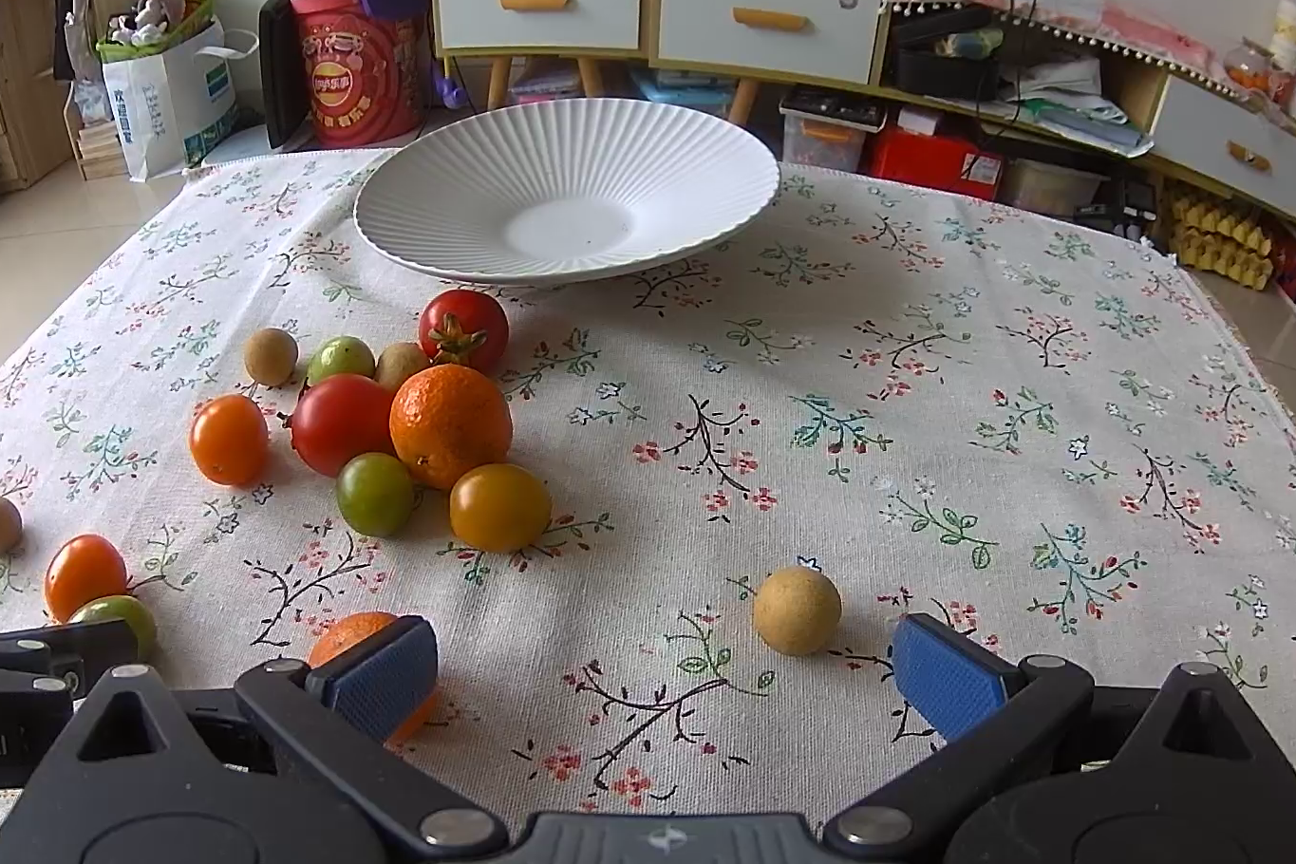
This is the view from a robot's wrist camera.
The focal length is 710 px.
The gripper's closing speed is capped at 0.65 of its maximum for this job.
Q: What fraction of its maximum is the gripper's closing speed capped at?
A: 0.65 of maximum
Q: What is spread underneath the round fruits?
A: A floral-patterned tablecloth
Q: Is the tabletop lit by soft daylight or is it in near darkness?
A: Soft daylight
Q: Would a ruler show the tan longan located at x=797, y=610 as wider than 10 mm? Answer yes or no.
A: yes
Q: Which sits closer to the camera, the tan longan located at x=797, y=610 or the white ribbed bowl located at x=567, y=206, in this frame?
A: tan longan
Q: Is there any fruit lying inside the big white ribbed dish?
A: No, the dish is empty.
